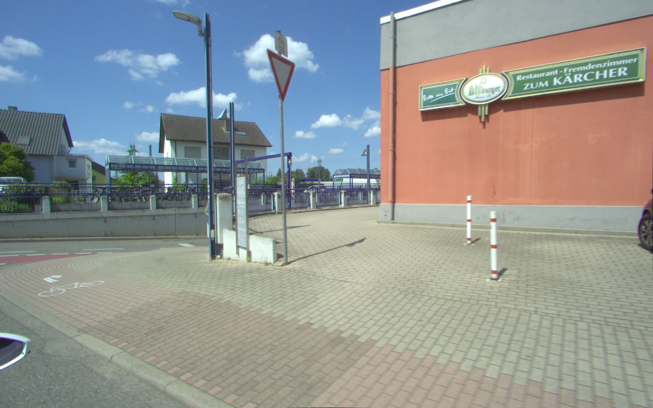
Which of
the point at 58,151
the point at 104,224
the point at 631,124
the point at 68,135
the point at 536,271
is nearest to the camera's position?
the point at 536,271

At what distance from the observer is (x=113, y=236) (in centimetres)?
1940

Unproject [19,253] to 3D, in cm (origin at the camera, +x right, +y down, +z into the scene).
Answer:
(-1118, 150, 1213)

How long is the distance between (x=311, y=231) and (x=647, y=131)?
7278 millimetres

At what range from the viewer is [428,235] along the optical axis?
745 centimetres

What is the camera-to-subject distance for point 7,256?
37.2ft

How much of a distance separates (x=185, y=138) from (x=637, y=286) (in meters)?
41.1

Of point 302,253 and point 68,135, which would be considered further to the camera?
point 68,135

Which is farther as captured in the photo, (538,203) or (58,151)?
(58,151)

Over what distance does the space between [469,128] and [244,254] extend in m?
5.91

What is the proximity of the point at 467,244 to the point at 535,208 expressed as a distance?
82.5 inches

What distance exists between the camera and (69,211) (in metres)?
18.5

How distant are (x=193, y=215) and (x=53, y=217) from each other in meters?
7.34

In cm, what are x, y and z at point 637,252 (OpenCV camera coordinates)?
(505, 65, 542)

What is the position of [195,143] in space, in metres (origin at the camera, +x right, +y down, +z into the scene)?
(-15.73, -7.60, 39.84)

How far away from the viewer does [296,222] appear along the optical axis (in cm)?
1114

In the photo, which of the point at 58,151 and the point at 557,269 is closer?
the point at 557,269

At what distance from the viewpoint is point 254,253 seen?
21.9ft

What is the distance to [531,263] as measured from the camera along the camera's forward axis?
5211mm

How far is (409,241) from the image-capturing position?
6.96 metres

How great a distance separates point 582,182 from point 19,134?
44957 mm

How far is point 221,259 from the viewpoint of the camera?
783 centimetres

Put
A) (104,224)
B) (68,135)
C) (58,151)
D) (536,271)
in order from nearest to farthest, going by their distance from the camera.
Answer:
(536,271), (104,224), (58,151), (68,135)
